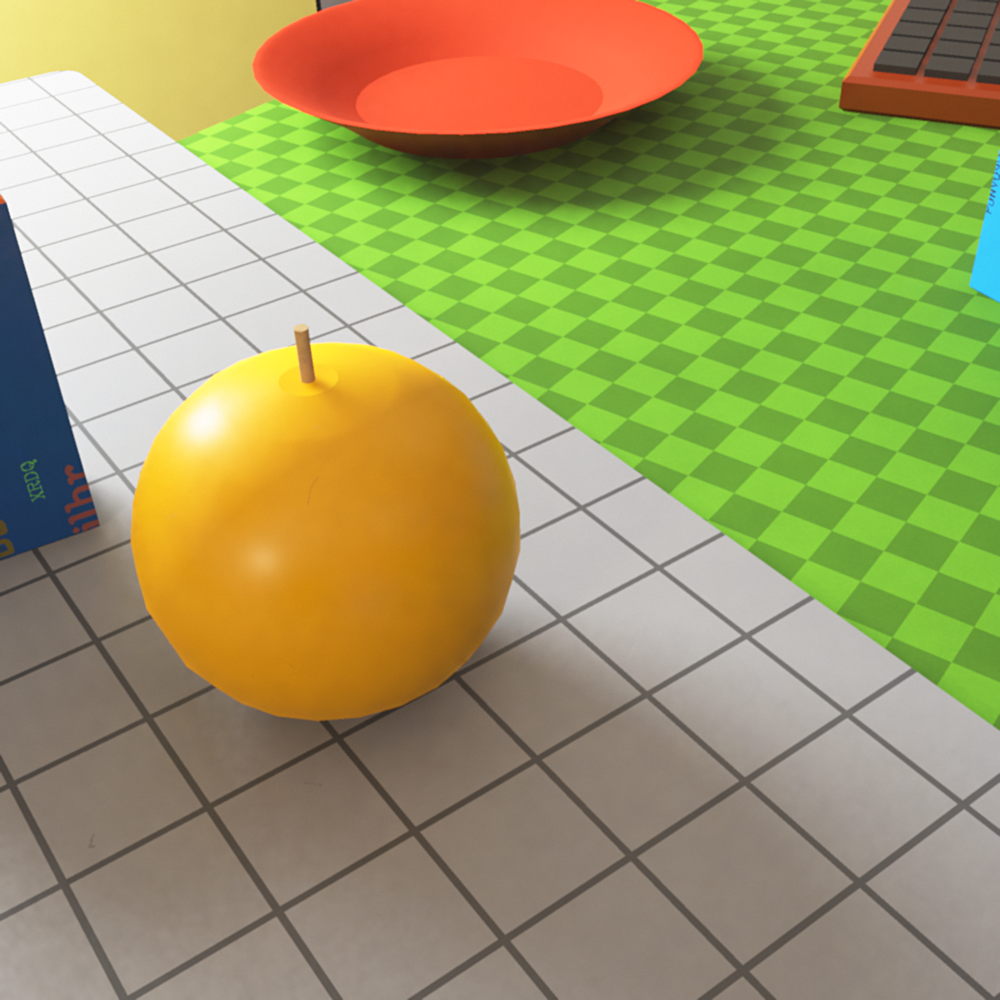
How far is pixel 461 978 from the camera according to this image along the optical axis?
0.198m

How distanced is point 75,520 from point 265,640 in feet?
0.333

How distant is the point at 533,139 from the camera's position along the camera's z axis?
443mm

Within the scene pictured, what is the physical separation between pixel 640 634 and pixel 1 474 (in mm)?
141

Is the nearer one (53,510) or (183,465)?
(183,465)

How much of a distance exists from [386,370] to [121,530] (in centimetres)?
10.1

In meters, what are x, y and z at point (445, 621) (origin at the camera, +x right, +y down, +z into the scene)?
(-0.009, 0.021, 0.213)

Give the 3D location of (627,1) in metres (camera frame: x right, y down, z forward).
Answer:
(0.054, -0.211, 0.532)

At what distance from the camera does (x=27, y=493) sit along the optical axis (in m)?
0.276

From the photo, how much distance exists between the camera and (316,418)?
208mm

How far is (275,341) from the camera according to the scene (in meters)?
0.356

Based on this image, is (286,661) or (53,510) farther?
(53,510)

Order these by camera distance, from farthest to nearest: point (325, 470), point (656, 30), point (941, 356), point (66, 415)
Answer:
point (656, 30)
point (941, 356)
point (66, 415)
point (325, 470)

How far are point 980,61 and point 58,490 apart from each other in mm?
391

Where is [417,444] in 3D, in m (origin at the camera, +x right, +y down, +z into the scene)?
(-0.014, -0.009, 0.209)

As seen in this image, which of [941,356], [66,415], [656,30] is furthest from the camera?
[656,30]

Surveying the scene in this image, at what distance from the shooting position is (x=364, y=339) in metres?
0.356

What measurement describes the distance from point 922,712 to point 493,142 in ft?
0.893

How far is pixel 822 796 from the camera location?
0.224 meters

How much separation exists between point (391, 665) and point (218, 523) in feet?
0.123

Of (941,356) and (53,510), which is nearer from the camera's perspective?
(53,510)

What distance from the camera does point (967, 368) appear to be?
0.339 m

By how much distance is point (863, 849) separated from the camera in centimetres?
21.5
